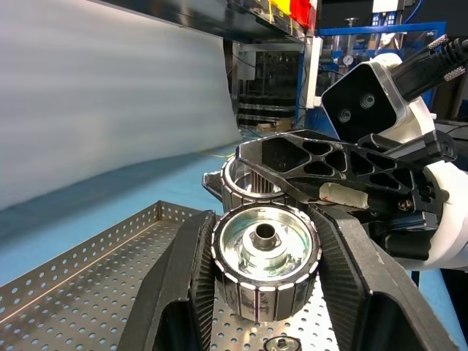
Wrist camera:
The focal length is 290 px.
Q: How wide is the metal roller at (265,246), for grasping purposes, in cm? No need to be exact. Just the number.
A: 3
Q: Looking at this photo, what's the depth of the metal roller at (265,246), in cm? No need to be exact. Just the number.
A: 8
